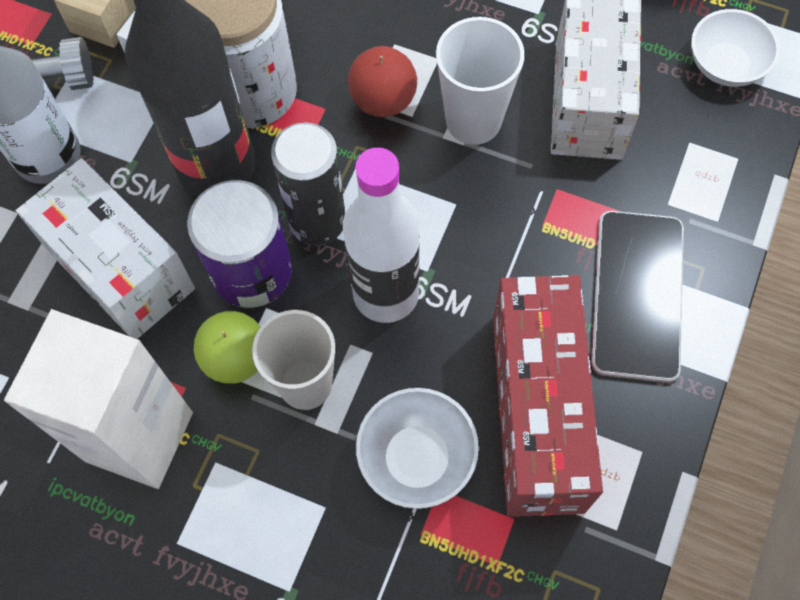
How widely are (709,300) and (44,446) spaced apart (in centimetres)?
59.6

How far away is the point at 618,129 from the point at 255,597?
1.680ft

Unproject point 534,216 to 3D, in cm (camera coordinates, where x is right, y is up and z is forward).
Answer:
(12.5, 7.7, 96.2)

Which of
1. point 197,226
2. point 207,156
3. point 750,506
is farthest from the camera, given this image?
point 750,506

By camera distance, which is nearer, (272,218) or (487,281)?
(272,218)

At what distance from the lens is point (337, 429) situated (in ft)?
2.919

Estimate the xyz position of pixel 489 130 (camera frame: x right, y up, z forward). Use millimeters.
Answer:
(83, 158, 967)

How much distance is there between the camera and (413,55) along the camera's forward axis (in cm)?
102.9

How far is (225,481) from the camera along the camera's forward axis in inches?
34.43

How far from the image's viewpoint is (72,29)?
1038mm

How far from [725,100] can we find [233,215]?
49.4 cm

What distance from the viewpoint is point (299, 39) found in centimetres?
103.8

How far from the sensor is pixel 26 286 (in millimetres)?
943

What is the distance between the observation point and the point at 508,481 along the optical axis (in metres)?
0.840

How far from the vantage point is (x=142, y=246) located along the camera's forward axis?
2.841 feet

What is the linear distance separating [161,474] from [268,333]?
0.155 metres

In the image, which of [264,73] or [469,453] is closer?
[469,453]

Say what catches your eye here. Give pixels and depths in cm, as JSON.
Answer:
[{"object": "phone", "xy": [638, 297], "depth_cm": 92.2}, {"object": "cup", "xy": [478, 65], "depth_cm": 96.4}]
